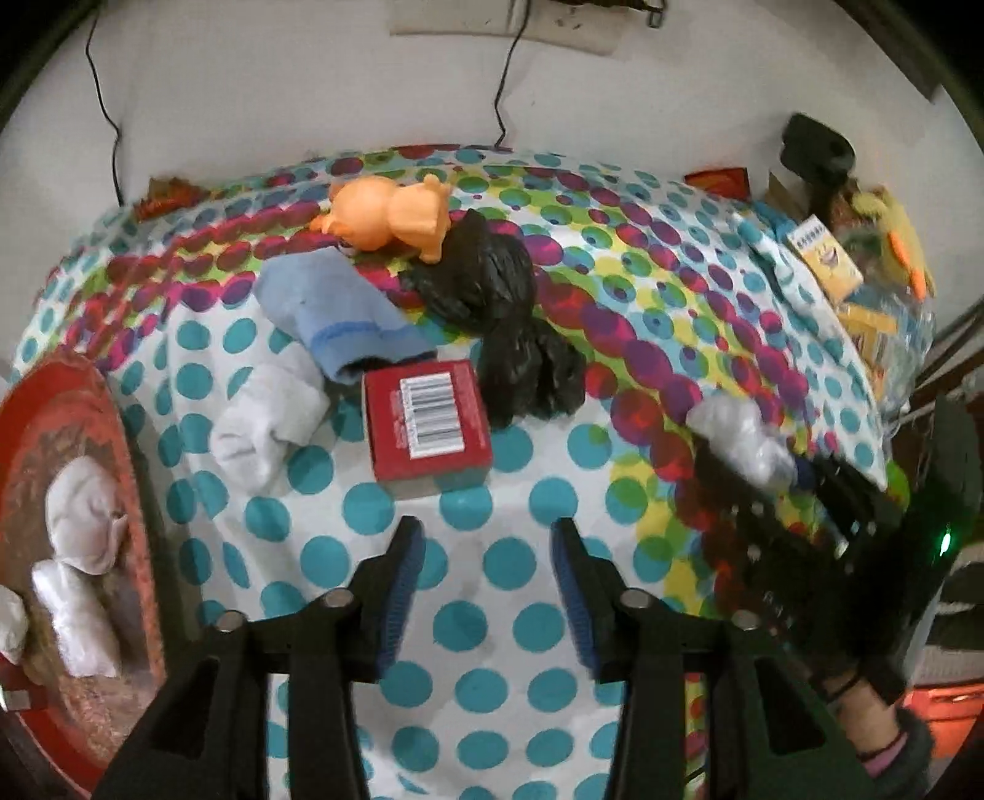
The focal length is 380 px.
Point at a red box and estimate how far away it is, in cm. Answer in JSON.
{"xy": [428, 425], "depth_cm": 13.6}
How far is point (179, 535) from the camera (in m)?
0.143
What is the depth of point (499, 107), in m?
0.231
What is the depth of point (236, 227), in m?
0.212
